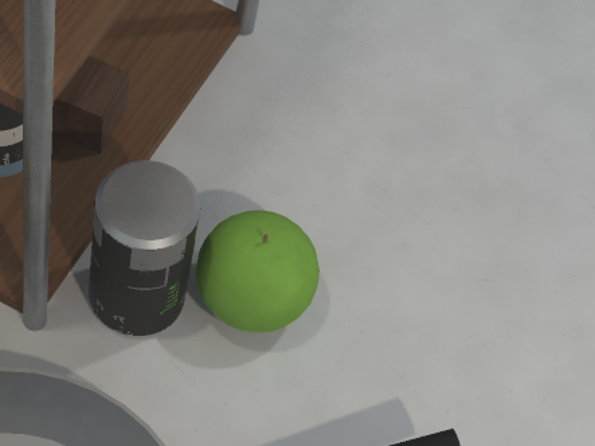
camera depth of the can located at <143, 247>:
98 cm
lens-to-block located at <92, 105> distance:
111 cm
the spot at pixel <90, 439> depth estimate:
102 cm
